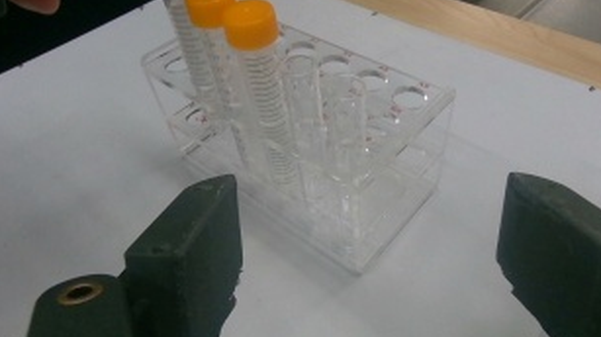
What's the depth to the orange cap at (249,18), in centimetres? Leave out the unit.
16.2

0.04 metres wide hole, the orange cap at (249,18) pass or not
Yes.

